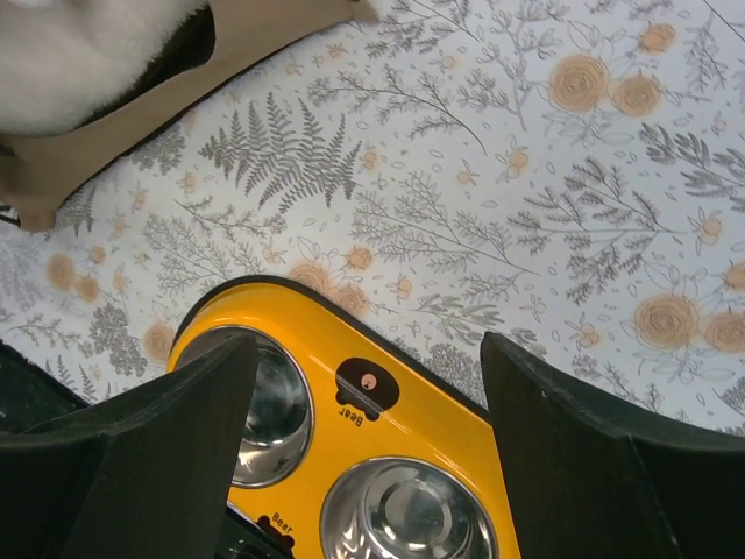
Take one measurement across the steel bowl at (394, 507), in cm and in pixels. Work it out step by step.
Physical size ≈ 12.5 cm
Edge pixels: (323, 508), (482, 508)
Size in pixels = 482 - 323 = 159 px
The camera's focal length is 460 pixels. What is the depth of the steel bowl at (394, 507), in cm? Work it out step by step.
Depth = focal length * physical size / size in pixels = 460 * 12.5 / 159 = 36.2 cm
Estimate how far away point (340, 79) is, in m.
0.38
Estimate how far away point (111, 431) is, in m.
0.07
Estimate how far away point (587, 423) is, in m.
0.08
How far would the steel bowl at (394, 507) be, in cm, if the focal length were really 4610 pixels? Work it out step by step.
Depth = focal length * physical size / size in pixels = 4610 * 12.5 / 159 = 362.4 cm
